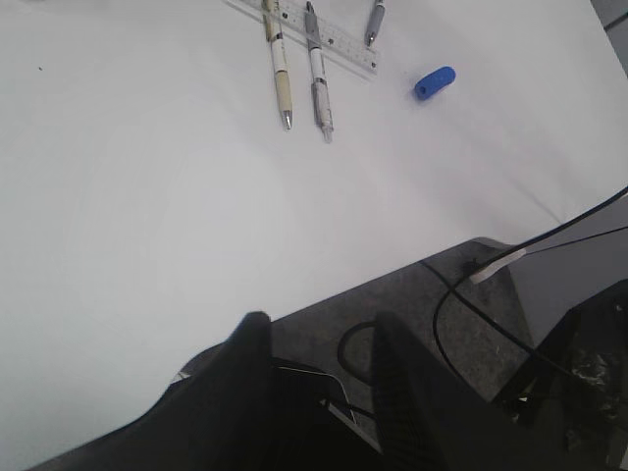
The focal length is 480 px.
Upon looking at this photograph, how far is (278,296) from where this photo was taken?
1.255 feet

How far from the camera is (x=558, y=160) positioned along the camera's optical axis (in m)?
0.61

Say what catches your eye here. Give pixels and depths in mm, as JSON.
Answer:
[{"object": "ruler", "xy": [343, 44], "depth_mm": 493}]

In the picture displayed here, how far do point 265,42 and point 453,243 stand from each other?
26.7cm

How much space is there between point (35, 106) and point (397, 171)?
31.1 centimetres

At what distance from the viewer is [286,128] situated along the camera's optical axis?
1.416 ft

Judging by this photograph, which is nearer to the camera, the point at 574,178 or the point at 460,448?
the point at 460,448

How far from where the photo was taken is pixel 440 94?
0.54m

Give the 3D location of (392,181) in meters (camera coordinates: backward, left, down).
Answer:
(-0.473, -0.076, -0.038)

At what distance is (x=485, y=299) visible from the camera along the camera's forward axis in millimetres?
1431

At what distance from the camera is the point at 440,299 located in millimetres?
1354

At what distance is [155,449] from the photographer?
65mm

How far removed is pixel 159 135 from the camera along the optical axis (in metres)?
0.38

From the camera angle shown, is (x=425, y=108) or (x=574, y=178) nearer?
(x=425, y=108)

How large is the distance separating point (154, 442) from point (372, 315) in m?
1.20

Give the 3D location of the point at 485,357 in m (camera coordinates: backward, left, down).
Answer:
(-1.372, -0.481, 0.389)

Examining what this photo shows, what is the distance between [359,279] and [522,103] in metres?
0.35

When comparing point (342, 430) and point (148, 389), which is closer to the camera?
point (148, 389)
